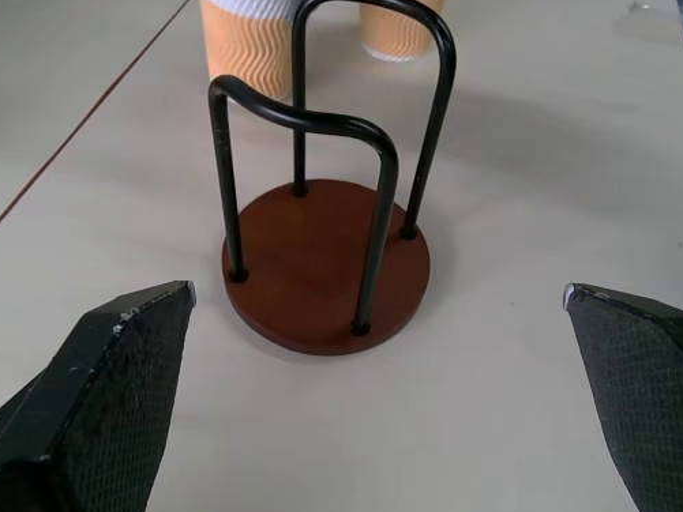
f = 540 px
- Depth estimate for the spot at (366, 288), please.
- ~212 mm
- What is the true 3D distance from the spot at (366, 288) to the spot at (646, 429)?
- ~139 mm
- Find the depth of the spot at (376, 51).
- ~370 mm
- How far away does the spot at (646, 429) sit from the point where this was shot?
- ~78 mm
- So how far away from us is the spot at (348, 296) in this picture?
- ~245 mm
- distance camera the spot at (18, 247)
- ~258 mm
